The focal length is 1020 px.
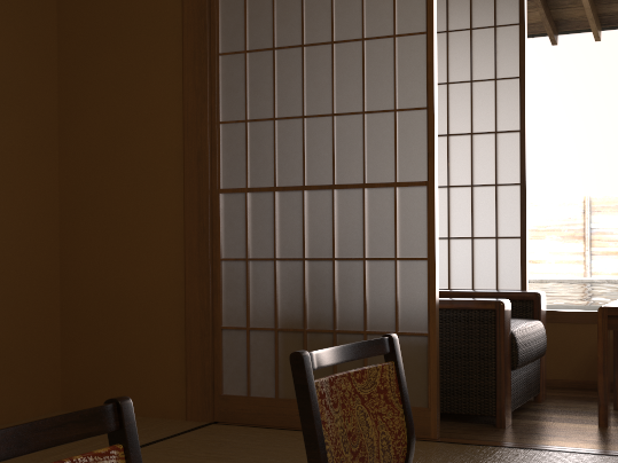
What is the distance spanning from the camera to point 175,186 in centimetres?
444

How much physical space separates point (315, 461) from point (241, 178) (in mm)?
6309

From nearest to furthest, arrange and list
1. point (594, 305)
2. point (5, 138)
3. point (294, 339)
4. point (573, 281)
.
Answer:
point (5, 138) < point (594, 305) < point (294, 339) < point (573, 281)

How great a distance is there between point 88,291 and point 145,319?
12.9 inches

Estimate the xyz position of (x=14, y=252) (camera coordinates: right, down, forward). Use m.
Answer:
(-1.29, 0.09, 4.40)

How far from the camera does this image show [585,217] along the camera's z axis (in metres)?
11.3

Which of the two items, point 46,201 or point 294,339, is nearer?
point 46,201

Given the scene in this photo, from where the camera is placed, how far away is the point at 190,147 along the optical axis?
14.4 feet

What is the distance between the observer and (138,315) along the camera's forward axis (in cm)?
451

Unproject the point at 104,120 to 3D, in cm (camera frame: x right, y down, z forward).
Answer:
(-93, -50, 459)

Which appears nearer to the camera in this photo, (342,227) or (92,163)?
(92,163)

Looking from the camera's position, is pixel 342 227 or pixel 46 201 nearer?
pixel 46 201

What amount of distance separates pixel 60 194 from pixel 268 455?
5.71 ft

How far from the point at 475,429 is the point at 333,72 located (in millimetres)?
1572

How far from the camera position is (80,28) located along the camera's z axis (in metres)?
4.65

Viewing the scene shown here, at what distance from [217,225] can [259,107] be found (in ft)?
13.0

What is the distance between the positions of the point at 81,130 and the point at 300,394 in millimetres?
2879

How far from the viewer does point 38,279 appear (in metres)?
4.55

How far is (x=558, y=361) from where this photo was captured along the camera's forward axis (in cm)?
542

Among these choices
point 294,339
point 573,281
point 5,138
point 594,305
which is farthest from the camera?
point 573,281

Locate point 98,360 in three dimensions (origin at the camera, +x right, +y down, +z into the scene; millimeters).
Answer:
(-966, 590, 4601)

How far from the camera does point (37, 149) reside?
456 centimetres

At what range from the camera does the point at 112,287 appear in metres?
4.57
